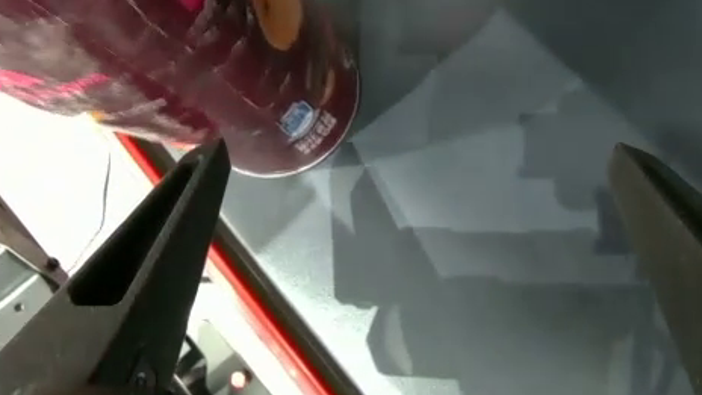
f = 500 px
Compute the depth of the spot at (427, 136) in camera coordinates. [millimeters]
200 millimeters.
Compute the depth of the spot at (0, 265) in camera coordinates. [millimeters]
394 millimeters.
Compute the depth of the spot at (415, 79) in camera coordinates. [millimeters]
204 millimeters.
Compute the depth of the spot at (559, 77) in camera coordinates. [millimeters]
195 millimeters.
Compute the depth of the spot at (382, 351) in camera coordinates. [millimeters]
190 millimeters.
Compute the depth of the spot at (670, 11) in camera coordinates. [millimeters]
191 millimeters.
